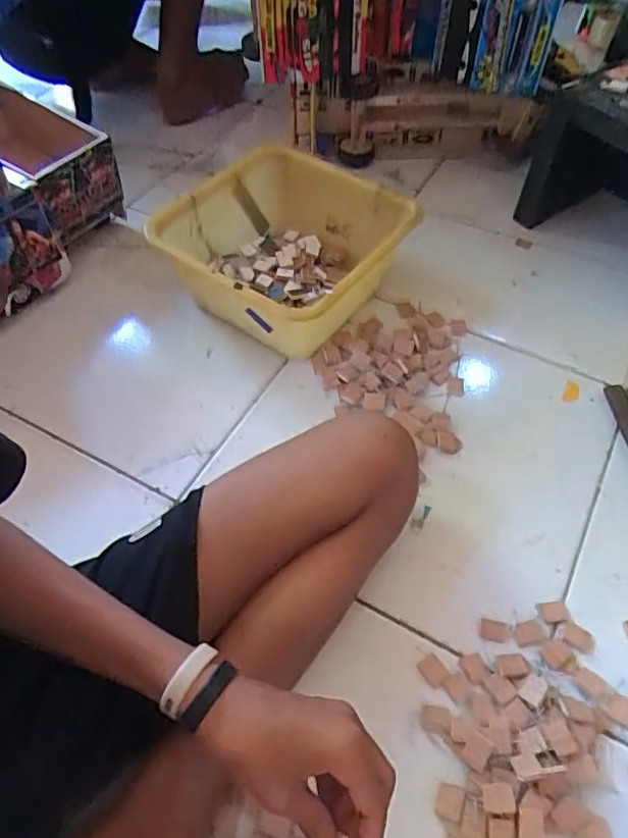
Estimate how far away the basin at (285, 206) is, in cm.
79.0
